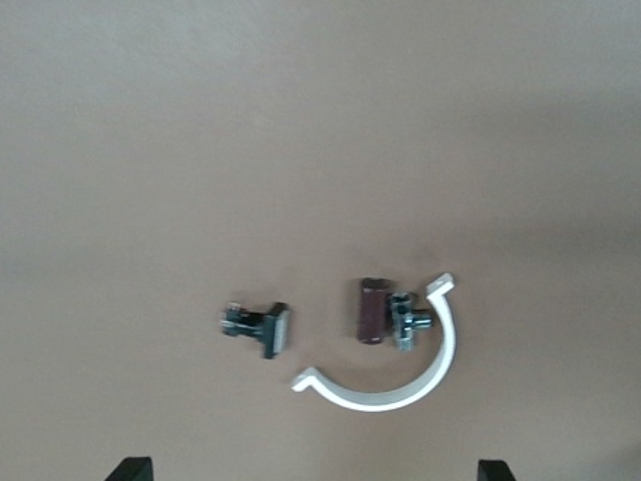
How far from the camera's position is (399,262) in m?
0.54

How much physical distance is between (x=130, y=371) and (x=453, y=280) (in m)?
0.36

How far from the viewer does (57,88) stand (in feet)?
1.70

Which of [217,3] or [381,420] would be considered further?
[381,420]

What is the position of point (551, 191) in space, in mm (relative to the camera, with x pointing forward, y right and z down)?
(505, 215, -45)

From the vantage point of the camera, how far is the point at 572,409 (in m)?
0.57

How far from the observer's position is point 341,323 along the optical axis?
564 millimetres

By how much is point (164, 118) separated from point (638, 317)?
19.74 inches

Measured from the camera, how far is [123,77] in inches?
20.04

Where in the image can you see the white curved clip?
[422, 385]

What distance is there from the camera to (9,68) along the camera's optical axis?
516mm

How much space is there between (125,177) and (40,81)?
10.8 centimetres

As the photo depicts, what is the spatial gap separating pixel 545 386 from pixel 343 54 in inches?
15.56

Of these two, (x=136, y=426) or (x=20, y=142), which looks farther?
(x=136, y=426)

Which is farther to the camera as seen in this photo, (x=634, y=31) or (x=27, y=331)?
(x=27, y=331)

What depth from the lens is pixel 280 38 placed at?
487mm

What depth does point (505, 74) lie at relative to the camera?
0.48 m

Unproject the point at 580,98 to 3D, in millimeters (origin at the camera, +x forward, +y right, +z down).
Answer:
(478, 228, -124)
